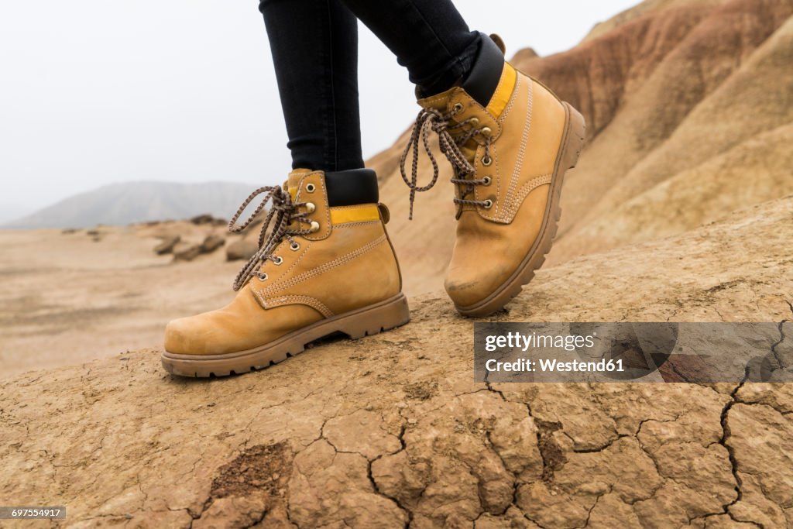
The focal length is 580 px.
longest dimension the boot rubber sole @ (293, 342)
I need it in mm.

The real-world length of the boot rubber sole @ (293, 342) comes to approximately 265 mm.

how long is the tan leather hiking boot @ (499, 176)
I need it in mm.

The maximum extent of the tan leather hiking boot @ (499, 176) is roughly 298 mm.

